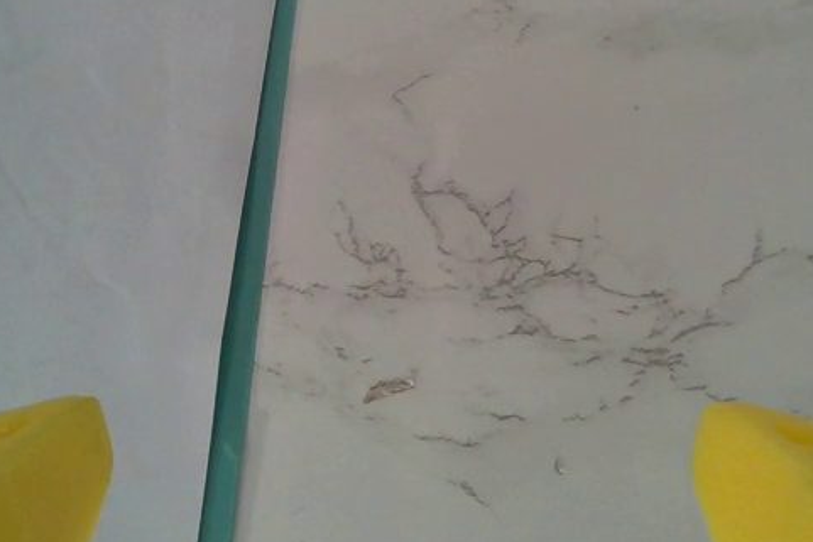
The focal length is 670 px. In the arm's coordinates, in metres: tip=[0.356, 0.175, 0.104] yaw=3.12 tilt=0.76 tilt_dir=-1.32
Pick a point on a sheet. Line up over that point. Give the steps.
Sheet: pixel (61, 105)
Spot straight below the gripper: (485, 408)
Error right in the image ≈ -0.145 m
Error up in the image ≈ 0.099 m
Image right, in the arm's axes = (cos(yaw), sin(yaw)) = (cos(3.12), sin(3.12)) = (-1.000, 0.022)
Image up, in the arm's axes = (-sin(yaw), cos(yaw)) = (-0.022, -1.000)
Move = error right × image right + error up × image up = -0.145 × (-1.000, 0.022) + 0.099 × (-0.022, -1.000) = (0.143, -0.102) m
New position = tip + move = (0.356, 0.175) + (0.143, -0.102) = (0.499, 0.073) m
Length of the move = √(0.143² + (-0.102)²) = 0.176 m
Lined up to begin with (within 0.02 m)? 0.176 ≥ 0.02, so no
